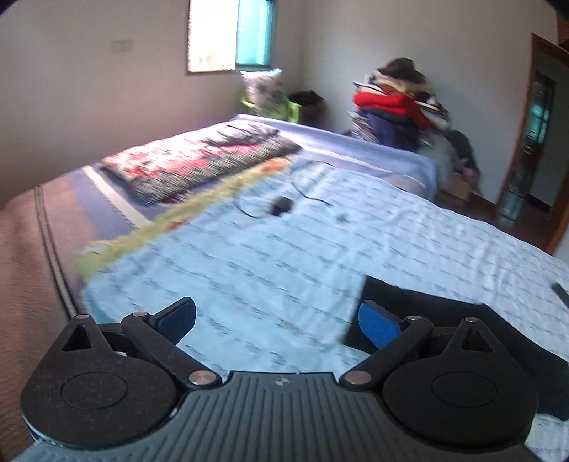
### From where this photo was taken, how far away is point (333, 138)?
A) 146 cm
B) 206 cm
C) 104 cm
A

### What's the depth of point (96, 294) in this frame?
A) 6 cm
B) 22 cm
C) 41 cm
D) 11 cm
C

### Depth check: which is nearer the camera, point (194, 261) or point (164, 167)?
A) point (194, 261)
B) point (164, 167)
A

